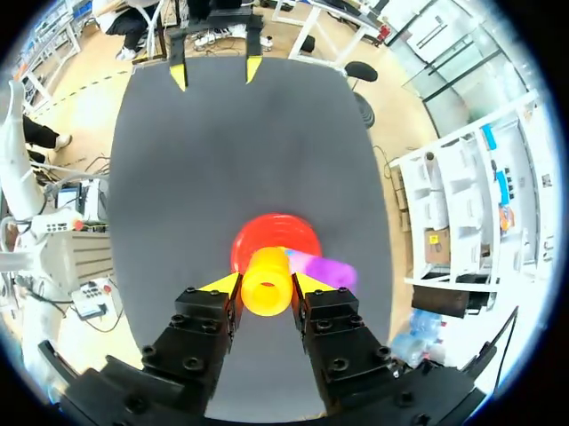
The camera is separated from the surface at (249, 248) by 32.4 cm.
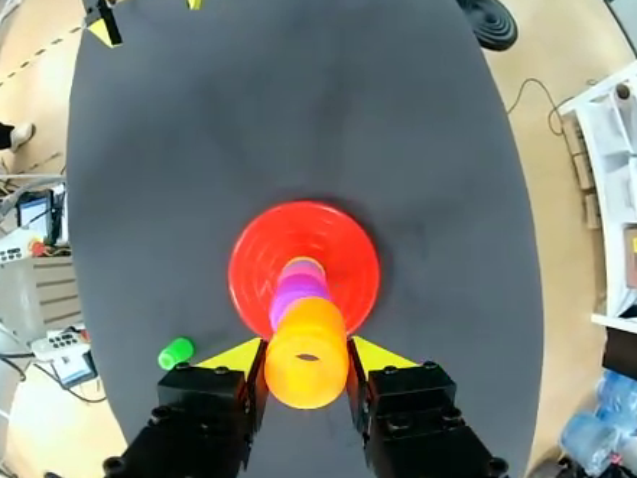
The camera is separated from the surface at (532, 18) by 106.0 cm.
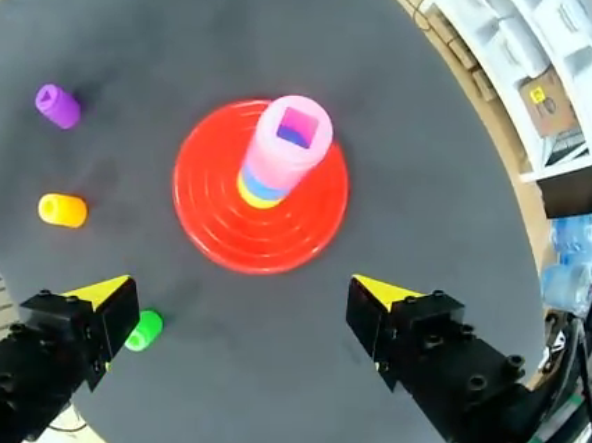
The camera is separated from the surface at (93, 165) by 25.4 cm.
